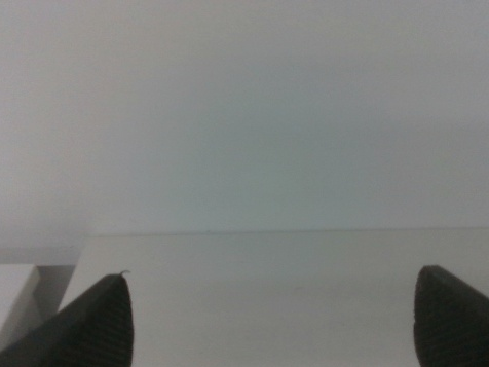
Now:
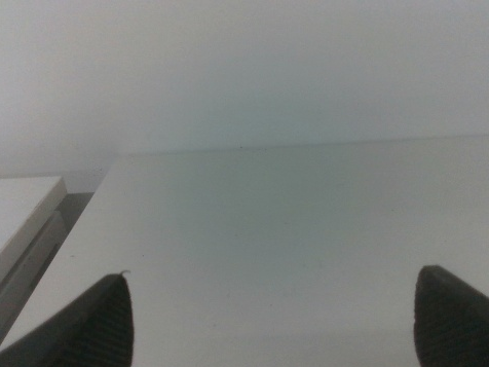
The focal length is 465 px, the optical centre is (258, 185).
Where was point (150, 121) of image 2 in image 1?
[122, 212]
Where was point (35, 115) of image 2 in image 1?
[9, 204]
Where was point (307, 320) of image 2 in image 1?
out of view
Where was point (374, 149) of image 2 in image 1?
[329, 243]
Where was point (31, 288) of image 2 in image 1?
out of view
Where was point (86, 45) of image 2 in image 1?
[62, 147]
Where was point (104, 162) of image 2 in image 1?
[76, 244]
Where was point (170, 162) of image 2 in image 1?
[140, 251]
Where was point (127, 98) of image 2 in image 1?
[101, 192]
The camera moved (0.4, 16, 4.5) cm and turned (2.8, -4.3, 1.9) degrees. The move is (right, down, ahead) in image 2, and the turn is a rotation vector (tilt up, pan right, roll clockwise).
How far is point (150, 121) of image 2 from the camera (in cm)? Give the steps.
In image 1: (122, 212)
Lens distortion: small
With the camera's turn undone = (122, 212) rotated by (-2.8, 4.3, -1.9) degrees = (160, 238)
Parallax in y = 238 - 121 = 117 px
Pixels from centre = 238 - 185 = 53 px
Depth = (focal length * move down - pixels from centre * move ahead) / parallax = (465 * 16 - 53 * 4.5) / 117 = (7440 - 238.5) / 117 = 7201.5 / 117 = 61.6 cm
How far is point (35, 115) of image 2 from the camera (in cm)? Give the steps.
In image 1: (9, 204)
Lens distortion: small
With the camera's turn undone = (9, 204) rotated by (-2.8, 4.3, -1.9) degrees = (53, 233)
Parallax in y = 233 - 115 = 118 px
Pixels from centre = 233 - 185 = 48 px
Depth = (focal length * move down - pixels from centre * move ahead) / parallax = (465 * 16 - 48 * 4.5) / 118 = (7440 - 216) / 118 = 7224 / 118 = 61.2 cm
